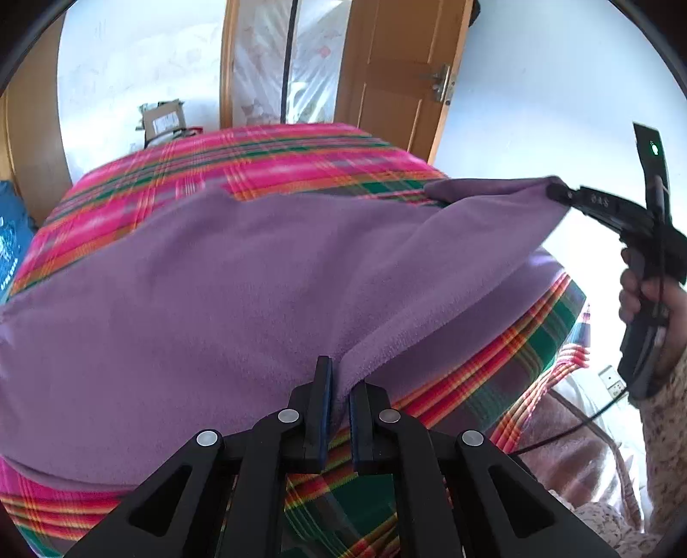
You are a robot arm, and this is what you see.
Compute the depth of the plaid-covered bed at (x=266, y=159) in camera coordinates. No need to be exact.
Depth: 38cm.
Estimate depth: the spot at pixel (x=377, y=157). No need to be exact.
It's roughly 44cm from the lens.
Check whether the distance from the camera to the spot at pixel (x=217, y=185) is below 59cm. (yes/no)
Yes
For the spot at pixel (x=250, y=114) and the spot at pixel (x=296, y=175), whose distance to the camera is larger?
It would be the spot at pixel (x=250, y=114).
